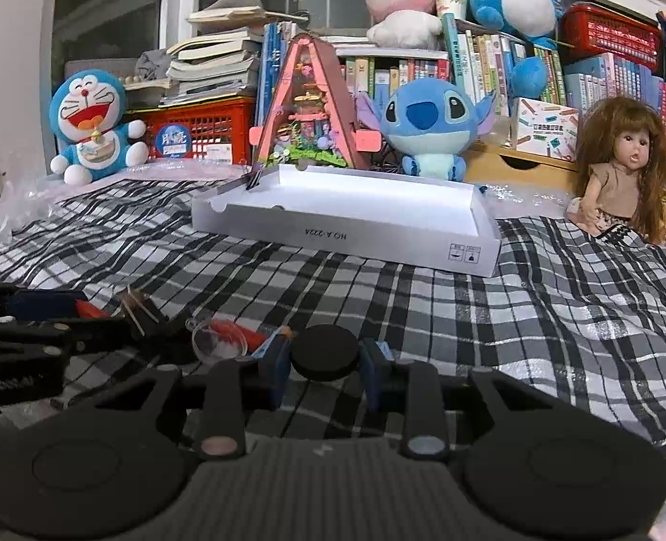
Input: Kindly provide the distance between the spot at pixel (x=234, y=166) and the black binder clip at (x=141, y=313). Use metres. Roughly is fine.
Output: 0.49 metres
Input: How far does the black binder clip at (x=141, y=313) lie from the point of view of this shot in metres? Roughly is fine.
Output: 0.20 metres
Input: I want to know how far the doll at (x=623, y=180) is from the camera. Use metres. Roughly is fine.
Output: 0.39 metres
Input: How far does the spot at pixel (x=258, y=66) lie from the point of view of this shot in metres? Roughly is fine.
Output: 0.58 metres
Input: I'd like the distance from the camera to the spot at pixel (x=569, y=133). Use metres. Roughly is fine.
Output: 0.48 metres
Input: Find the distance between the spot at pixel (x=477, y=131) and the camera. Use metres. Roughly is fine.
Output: 0.46 metres
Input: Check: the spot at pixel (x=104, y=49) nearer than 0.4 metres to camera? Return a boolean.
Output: false
